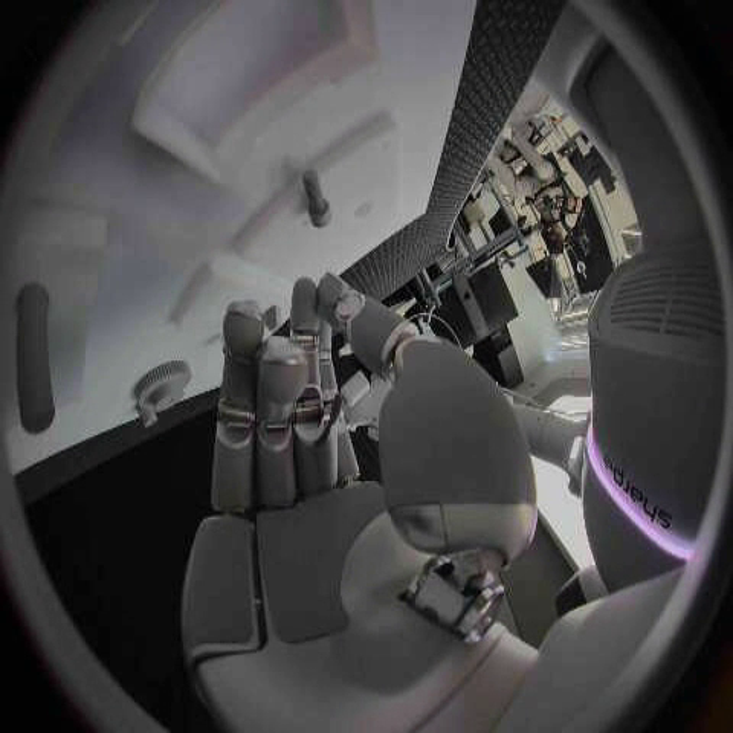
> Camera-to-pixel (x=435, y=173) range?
152 millimetres
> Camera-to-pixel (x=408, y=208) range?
191 millimetres
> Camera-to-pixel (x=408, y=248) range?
329 millimetres
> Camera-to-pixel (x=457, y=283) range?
1039 millimetres
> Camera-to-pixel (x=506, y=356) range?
2967 millimetres
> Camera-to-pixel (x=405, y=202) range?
176 millimetres
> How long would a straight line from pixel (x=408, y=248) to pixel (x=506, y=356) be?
3548 millimetres
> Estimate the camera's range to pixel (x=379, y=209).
164 millimetres
